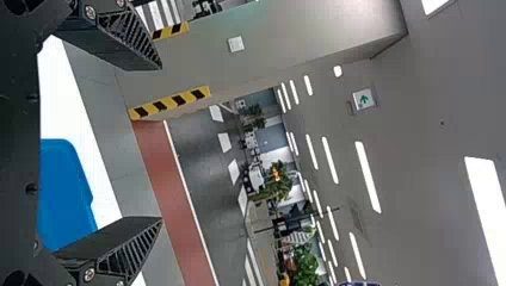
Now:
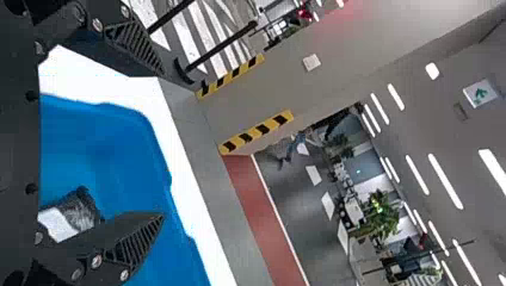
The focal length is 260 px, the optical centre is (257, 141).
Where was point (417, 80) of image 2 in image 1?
[324, 75]
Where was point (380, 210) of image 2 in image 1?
[278, 179]
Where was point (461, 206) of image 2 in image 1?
[337, 182]
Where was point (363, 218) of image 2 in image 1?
[263, 185]
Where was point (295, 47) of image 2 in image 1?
[223, 24]
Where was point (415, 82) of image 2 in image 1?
[323, 77]
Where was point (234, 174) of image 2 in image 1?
[143, 139]
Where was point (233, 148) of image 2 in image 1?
[145, 114]
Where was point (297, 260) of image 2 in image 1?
[197, 222]
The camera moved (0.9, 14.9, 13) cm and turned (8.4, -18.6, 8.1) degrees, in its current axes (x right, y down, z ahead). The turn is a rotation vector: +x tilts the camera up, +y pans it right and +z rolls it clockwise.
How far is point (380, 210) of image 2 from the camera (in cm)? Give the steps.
In image 1: (278, 179)
Lens distortion: small
Corrected for the turn = (278, 179) rotated by (-8.4, 18.6, -8.1) degrees = (380, 214)
Disparity in y = 214 - 210 = 4 px, too small to triangulate
Depth by eye ≈ 849.1 cm
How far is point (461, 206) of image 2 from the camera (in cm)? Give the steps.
In image 1: (337, 182)
Lens distortion: small
Corrected for the turn = (337, 182) rotated by (-8.4, 18.6, -8.1) degrees = (459, 213)
Disparity in y = 213 - 206 = 7 px, too small to triangulate
Depth by eye ≈ 553.0 cm
